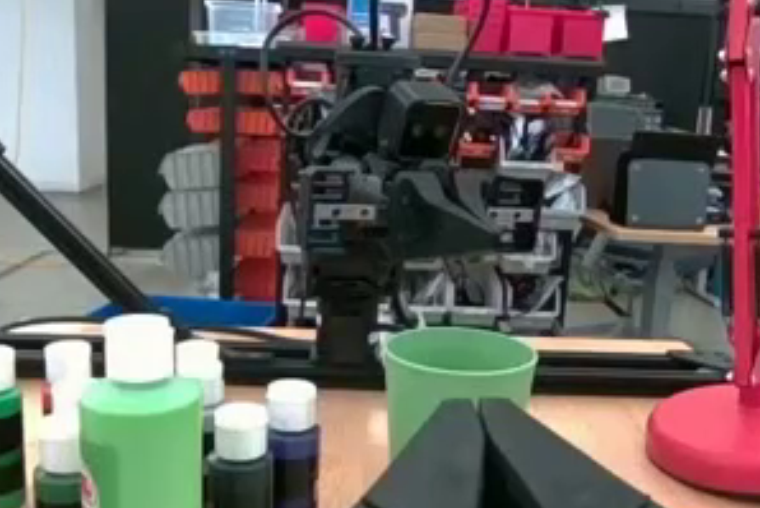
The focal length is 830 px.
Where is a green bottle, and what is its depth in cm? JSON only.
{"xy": [141, 409], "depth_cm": 32.2}
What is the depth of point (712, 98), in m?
4.803
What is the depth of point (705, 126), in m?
4.807
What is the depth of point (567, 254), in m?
2.330
